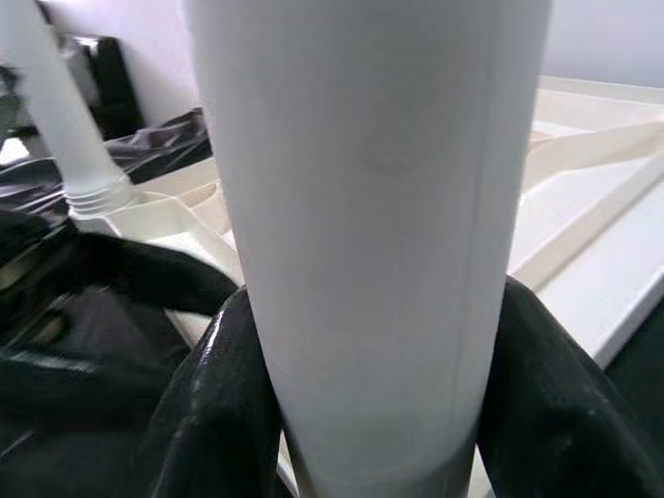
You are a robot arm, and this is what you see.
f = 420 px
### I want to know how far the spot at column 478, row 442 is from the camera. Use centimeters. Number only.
6.7

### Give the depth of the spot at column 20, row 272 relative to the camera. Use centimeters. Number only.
13.9

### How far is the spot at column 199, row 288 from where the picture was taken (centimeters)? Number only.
15.8

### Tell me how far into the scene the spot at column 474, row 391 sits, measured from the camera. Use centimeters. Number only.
6.0

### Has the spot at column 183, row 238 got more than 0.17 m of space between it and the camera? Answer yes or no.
yes

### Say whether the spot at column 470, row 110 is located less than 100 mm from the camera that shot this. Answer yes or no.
yes

